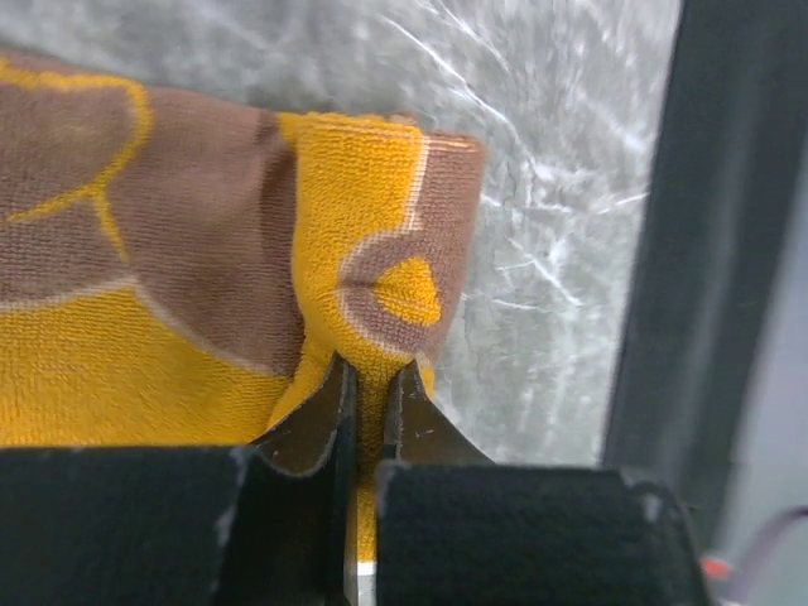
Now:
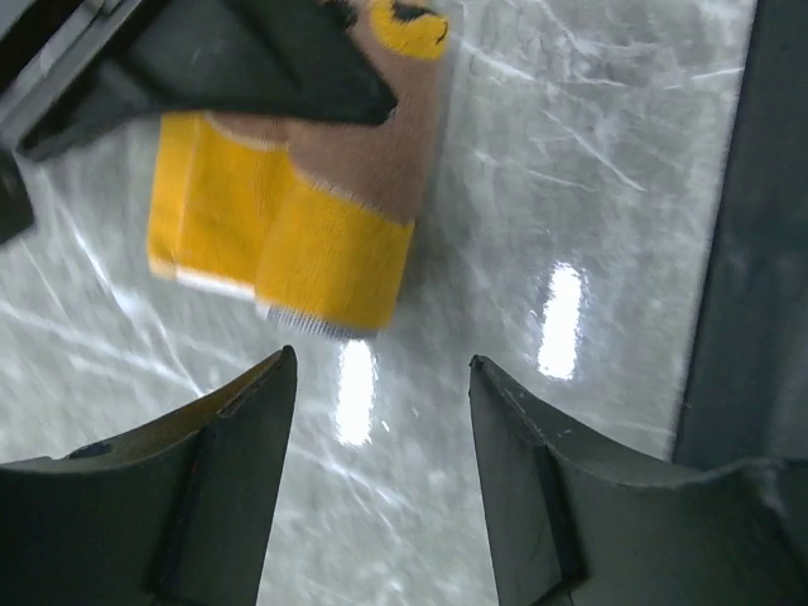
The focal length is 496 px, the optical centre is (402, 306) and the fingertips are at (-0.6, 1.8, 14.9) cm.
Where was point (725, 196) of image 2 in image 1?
[632, 302]
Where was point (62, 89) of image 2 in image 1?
out of view
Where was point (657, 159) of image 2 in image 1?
[591, 276]
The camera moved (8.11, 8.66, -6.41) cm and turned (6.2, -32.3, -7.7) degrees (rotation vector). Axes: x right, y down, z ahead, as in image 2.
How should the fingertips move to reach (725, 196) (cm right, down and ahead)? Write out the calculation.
Match in image 1: (632, 302)
Lens distortion: small
Without the rotation = (632, 302) rotated by (-6.2, 32.3, 7.7) degrees = (1169, 454)
Parallax in x = 1169 - 725 = 444 px
Pixels from centre = 1169 - 402 = 767 px
Depth = (focal length * move right - pixels from centre * move ahead) / parallax = (496 * 8.11 - 767 * (-6.41)) / 444 = (4022.56 - (-4916.47)) / 444 = 8939.03 / 444 = 20.1 cm
Right of the camera: about 13.3 cm
Down from the camera: about -4.5 cm
Offset = (right, down, depth) - fingertips = (13.3, -4.5, 20.1) - (-0.6, 1.8, 14.9) = (13.9, -6.3, 5.2) cm
If I closed now, would that point be between the fingertips? no
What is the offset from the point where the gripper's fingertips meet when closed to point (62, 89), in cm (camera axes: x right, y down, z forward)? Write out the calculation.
Match in image 1: out of view, so can't triangulate
Depth by eye: about 14.3 cm
Right of the camera: about -9.9 cm
Down from the camera: about -6.4 cm
Offset = (right, down, depth) - fingertips = (-9.9, -6.4, 14.3) - (-0.6, 1.8, 14.9) = (-9.3, -8.2, -0.6) cm
If I closed now, would that point be between the fingertips? no
